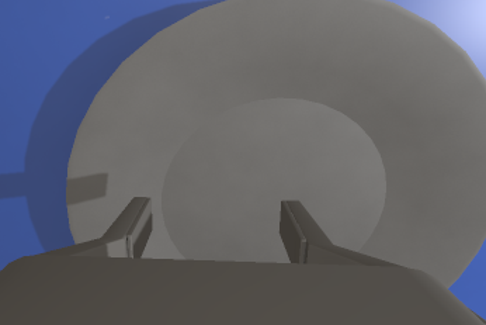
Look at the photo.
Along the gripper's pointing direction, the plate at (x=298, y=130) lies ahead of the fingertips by 6.7 centimeters.
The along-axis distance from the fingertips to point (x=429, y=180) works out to 6.8 centimeters.
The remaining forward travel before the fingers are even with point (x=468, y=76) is 4.8 centimeters.
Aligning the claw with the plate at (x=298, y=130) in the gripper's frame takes 5.1 centimeters right and 2.2 centimeters up.
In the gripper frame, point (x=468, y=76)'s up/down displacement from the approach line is 5.5 centimeters up.
